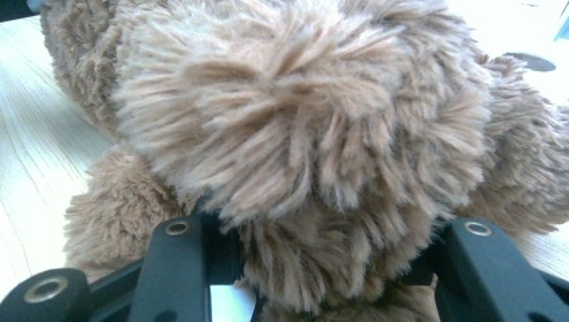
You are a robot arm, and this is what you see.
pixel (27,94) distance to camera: 251 millimeters
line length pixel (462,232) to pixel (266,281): 48 millimeters
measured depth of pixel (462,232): 66 millimeters
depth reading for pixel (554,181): 86 millimeters
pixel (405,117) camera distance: 64 millimeters
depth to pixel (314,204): 65 millimeters
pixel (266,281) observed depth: 74 millimeters
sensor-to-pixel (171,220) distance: 74 millimeters
